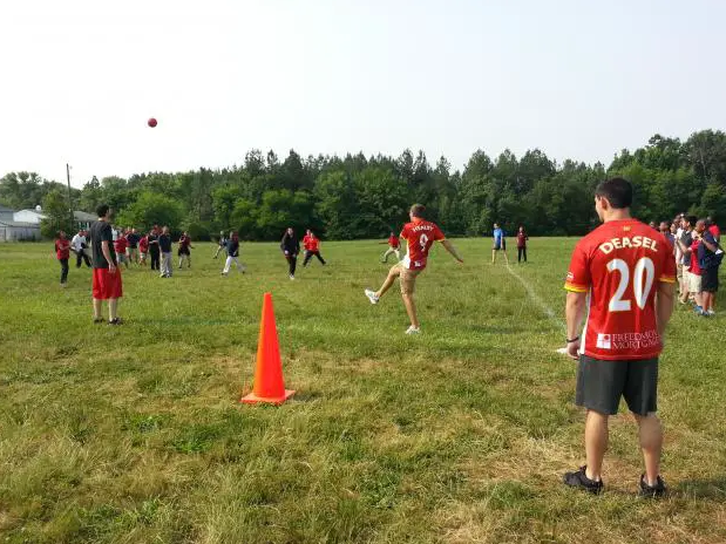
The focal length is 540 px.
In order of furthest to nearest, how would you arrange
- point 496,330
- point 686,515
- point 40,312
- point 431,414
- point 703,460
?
point 40,312, point 496,330, point 431,414, point 703,460, point 686,515

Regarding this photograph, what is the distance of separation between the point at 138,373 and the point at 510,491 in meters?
4.40

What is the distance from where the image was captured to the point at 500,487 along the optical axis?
11.4 feet

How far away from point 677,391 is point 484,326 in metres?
3.95

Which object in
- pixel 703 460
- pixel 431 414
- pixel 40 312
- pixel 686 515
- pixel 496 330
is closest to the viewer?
pixel 686 515

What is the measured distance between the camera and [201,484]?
353cm

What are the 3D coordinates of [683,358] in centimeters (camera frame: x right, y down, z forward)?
(396, 107, 669)

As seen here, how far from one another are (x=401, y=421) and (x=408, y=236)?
4292mm

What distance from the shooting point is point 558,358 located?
6.71 metres

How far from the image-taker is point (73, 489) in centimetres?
346

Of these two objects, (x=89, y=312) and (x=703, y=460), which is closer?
(x=703, y=460)

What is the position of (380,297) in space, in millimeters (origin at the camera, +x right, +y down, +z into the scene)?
(358, 514, 11012)

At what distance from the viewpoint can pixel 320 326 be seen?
906 centimetres

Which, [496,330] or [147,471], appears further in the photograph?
[496,330]

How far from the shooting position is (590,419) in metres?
3.39

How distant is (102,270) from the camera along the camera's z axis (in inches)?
350

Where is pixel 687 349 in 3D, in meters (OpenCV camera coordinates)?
(4.30, 1.03, 7.16)

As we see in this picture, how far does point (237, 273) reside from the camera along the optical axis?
19812 millimetres

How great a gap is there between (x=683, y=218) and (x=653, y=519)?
35.5 ft

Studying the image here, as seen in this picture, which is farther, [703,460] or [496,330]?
[496,330]

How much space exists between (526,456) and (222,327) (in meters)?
5.98

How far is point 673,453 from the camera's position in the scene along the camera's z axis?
13.0 feet

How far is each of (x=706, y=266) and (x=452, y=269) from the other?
37.3ft
